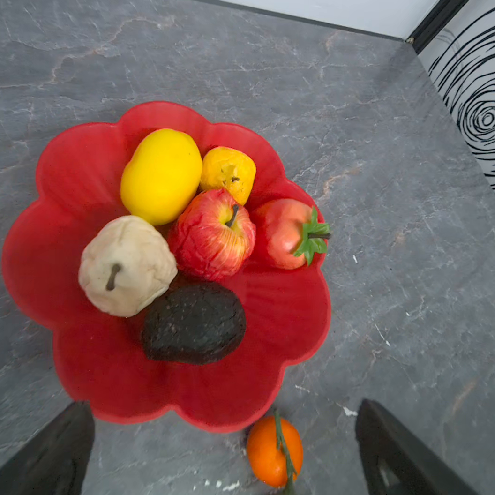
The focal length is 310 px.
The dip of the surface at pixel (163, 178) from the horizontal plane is 24°.
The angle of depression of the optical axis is 58°.
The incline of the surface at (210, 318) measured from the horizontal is 5°.
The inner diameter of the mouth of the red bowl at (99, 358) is 23.3 cm.
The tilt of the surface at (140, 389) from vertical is 43°.
